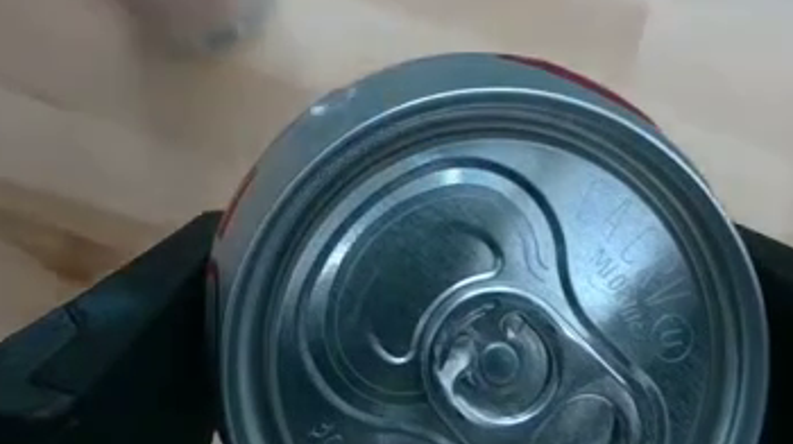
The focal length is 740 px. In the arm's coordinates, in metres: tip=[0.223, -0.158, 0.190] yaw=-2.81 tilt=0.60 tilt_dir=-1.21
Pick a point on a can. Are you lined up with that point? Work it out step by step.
Can: at (488, 302)
Going straight down, the gripper lands at: (486, 251)
Offset right in the image ≈ -0.003 m
Offset up in the image ≈ -0.008 m
Image right, in the arm's axes = (cos(yaw), sin(yaw)) = (cos(-2.81), sin(-2.81)) = (-0.946, -0.326)
Image up, in the arm's axes = (-sin(yaw), cos(yaw)) = (0.326, -0.946)
Move = offset right × image right + offset up × image up = -0.003 × (-0.946, -0.326) + (-0.008) × (0.326, -0.946) = (0.000, 0.009) m
Target = tip + move = (0.223, -0.158) + (0.000, 0.009) = (0.223, -0.149) m
Length of the move = √(0.000² + 0.009²) = 0.009 m
Lined up (within 0.02 m)? 0.009 < 0.02, so yes
